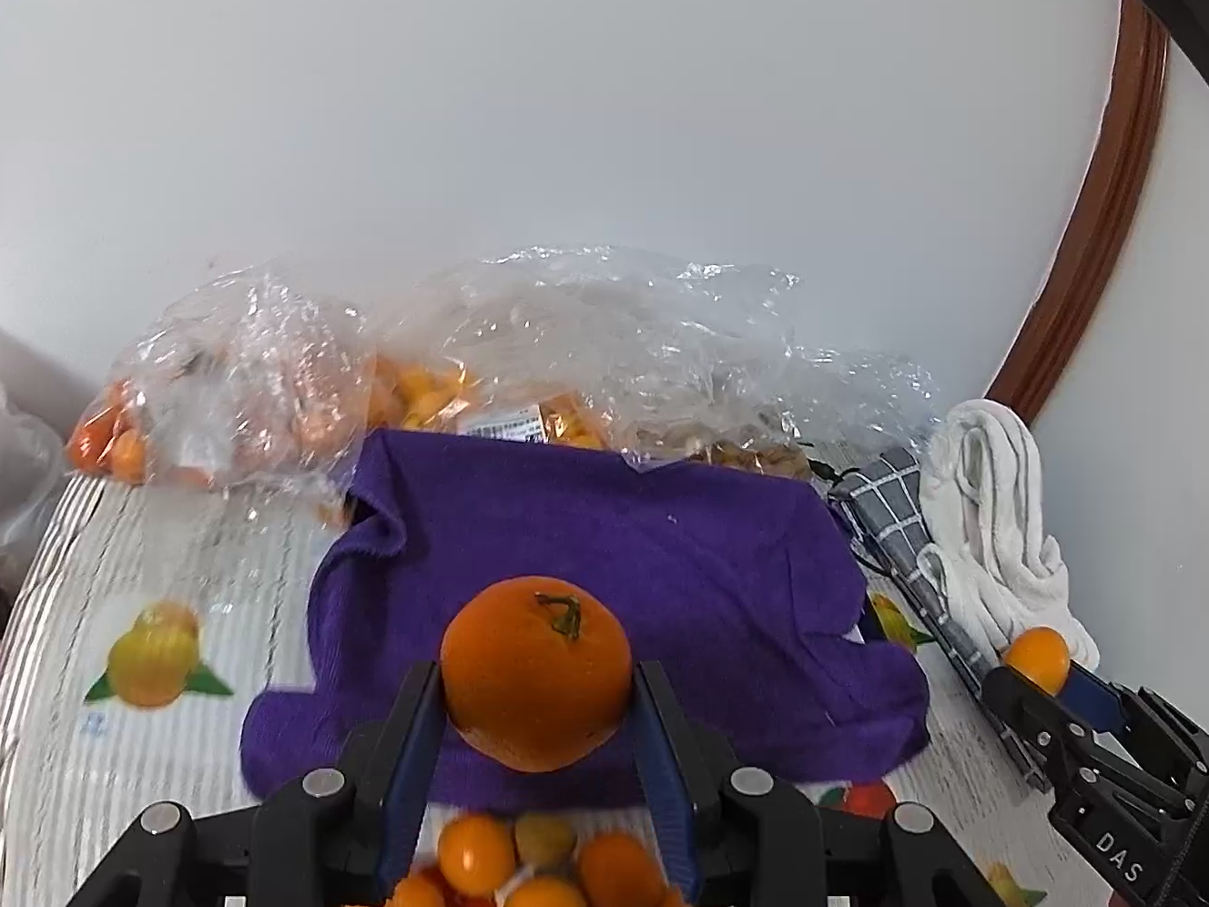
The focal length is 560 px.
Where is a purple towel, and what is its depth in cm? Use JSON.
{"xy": [728, 577], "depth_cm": 35.2}
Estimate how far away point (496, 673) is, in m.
0.106
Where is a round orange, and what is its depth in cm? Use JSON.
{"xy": [536, 659], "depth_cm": 10.5}
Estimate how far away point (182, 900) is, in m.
0.050
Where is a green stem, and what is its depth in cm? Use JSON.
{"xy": [567, 623], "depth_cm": 11.0}
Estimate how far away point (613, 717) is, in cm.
10.9
